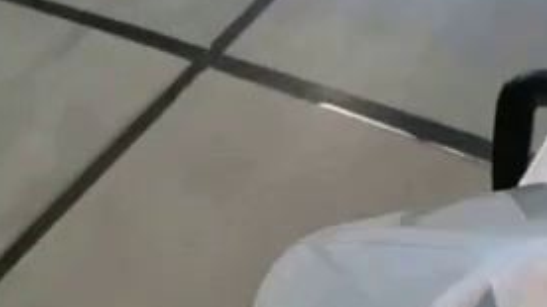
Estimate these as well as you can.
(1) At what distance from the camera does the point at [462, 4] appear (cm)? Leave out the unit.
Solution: 203.8
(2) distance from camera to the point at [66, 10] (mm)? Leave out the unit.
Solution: 2635
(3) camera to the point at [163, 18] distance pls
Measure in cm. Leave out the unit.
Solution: 240.3
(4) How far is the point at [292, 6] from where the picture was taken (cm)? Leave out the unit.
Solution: 225.2
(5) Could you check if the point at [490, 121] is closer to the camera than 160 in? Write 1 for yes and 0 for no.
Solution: 1
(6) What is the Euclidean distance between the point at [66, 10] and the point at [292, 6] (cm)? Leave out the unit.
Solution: 97.6
